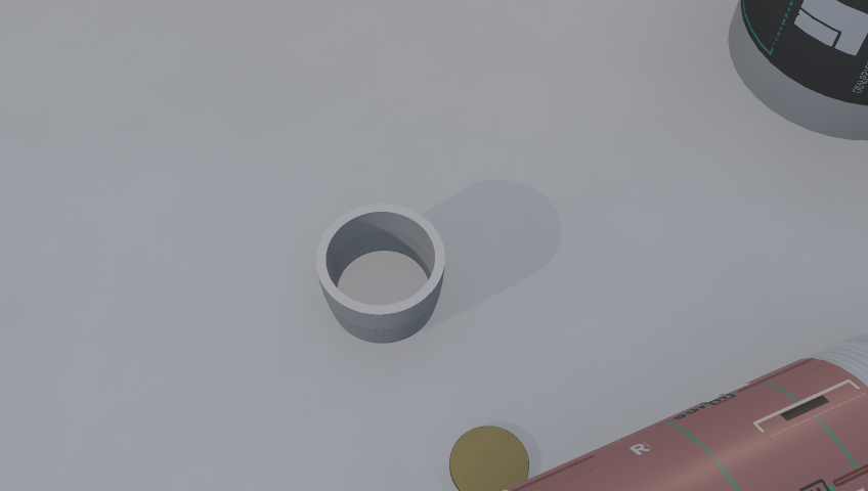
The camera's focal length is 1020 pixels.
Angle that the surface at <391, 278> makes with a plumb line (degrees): 90
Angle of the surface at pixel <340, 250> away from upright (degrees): 5
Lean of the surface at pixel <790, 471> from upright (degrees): 84
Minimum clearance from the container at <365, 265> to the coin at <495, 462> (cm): 3
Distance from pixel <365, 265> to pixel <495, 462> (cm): 6
